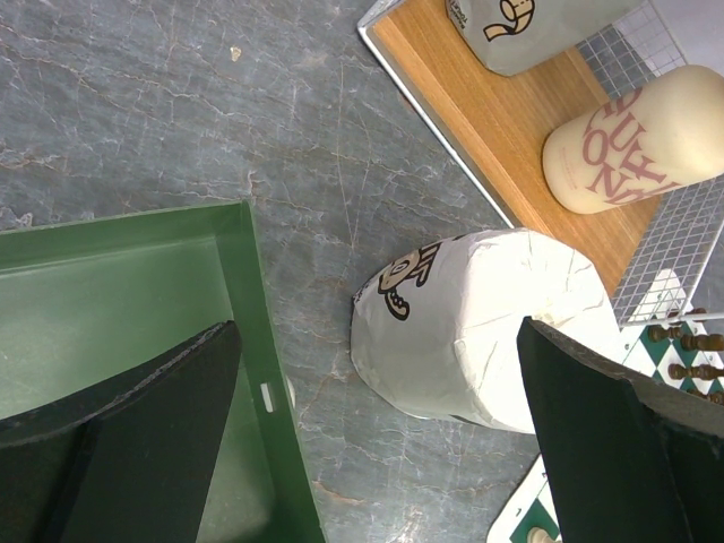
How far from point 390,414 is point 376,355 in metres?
0.056

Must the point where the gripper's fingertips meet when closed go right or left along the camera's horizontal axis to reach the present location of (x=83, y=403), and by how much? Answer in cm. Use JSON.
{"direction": "left", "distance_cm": 5.4}

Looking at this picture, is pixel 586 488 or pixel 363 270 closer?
pixel 586 488

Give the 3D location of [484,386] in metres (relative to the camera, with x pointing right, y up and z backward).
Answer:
(0.053, -0.050, -0.209)

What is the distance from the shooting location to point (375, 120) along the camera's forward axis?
33.6 cm

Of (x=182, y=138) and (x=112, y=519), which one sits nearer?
(x=112, y=519)

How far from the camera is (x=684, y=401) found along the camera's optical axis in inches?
3.22

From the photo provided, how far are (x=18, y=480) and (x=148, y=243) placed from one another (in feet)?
0.668

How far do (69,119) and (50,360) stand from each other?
0.119m

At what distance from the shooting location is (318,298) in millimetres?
297

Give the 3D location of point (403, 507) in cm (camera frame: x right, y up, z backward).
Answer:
(2.6, -14.6, -30.1)

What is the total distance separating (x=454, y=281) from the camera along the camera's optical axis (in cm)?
22.0

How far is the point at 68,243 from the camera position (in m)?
0.214

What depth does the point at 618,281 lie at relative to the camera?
0.416 m

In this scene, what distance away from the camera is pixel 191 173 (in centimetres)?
27.3

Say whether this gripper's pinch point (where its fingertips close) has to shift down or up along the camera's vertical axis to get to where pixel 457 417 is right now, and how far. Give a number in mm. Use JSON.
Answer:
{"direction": "down", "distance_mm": 55}

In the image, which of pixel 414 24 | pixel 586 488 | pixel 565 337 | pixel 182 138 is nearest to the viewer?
pixel 586 488

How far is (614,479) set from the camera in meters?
0.087

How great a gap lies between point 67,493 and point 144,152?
0.227 metres

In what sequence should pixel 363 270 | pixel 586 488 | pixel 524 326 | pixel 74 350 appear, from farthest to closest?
pixel 363 270 → pixel 74 350 → pixel 524 326 → pixel 586 488

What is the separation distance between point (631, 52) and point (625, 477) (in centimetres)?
54.8

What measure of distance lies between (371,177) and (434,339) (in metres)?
0.144

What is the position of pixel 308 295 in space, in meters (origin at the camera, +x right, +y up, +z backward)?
(-0.032, -0.014, -0.294)

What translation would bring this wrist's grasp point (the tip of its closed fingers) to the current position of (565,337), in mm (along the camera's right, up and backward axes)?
(46, 2, 29)

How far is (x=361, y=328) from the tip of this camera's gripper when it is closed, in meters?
0.137

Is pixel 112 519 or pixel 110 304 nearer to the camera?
pixel 112 519

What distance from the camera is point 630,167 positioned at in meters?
0.326
